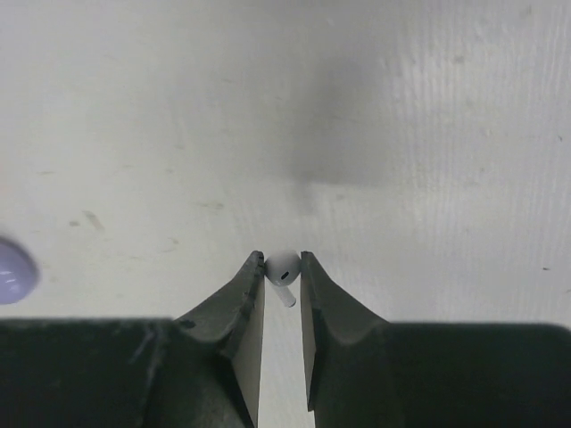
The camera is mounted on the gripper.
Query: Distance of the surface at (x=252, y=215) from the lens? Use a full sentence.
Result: The photo places the surface at (x=252, y=215) at a depth of 20 centimeters.
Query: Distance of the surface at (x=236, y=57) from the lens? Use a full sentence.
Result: The photo places the surface at (x=236, y=57) at a depth of 17 centimeters.
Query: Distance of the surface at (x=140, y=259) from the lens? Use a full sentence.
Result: The photo places the surface at (x=140, y=259) at a depth of 24 centimeters.
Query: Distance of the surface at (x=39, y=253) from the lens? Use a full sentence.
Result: The photo places the surface at (x=39, y=253) at a depth of 25 centimeters.
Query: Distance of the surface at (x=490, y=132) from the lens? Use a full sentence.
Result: The photo places the surface at (x=490, y=132) at a depth of 16 centimeters.
